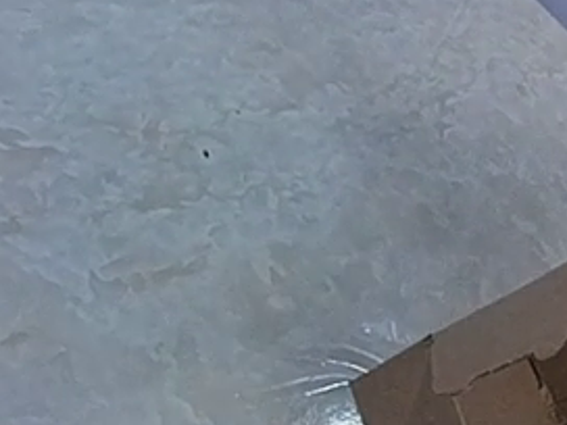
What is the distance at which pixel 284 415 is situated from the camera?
1.278ft

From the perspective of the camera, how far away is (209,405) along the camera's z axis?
378 millimetres

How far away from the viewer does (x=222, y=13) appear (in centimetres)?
60.9

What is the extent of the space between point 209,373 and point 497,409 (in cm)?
15.5

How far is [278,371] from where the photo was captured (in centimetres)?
40.6

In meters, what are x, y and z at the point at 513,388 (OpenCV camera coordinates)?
(0.126, 0.097, 0.383)

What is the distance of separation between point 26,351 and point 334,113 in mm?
309

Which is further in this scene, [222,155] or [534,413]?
[222,155]

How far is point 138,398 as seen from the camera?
1.205ft

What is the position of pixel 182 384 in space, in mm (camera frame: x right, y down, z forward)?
(-53, 92, 382)

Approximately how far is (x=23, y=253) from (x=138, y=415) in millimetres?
115

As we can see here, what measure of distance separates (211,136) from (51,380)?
0.708 feet

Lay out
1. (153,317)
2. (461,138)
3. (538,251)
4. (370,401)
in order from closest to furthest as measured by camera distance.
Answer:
(370,401) → (153,317) → (538,251) → (461,138)

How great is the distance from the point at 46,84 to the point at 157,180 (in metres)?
0.11

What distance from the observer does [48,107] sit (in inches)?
18.70

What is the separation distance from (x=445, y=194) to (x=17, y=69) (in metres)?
0.33

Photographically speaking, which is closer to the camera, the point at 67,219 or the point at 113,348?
the point at 113,348

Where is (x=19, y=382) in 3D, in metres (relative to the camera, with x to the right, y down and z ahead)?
(-0.132, 0.087, 0.350)

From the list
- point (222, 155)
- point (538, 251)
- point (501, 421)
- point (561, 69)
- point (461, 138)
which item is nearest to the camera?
point (501, 421)

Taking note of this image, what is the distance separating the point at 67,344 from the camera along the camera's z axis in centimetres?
37.3

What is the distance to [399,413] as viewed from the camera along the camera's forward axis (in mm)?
320

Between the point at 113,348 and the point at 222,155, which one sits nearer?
the point at 113,348

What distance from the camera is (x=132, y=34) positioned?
55.3cm
